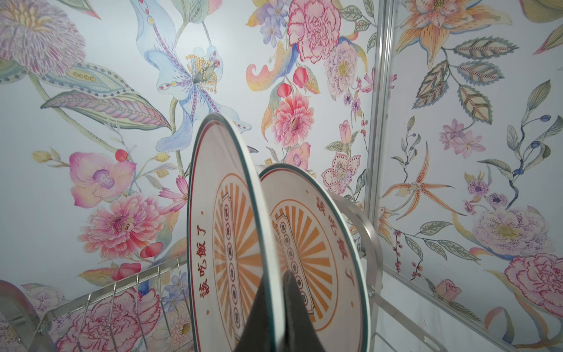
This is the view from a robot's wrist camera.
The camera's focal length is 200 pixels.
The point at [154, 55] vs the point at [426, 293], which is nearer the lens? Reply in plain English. The nearer one is the point at [154, 55].
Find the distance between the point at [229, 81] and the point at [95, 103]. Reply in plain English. My estimate is 219 mm.
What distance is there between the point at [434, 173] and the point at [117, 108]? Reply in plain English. They're about 745 mm apart.
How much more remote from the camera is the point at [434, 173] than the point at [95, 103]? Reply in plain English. The point at [434, 173] is 251 mm farther back.
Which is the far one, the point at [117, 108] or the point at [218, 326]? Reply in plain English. The point at [117, 108] is more distant.
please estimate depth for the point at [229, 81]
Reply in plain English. It's roughly 404 mm from the lens.
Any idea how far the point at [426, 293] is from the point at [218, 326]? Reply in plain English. Best guess: 742 mm.
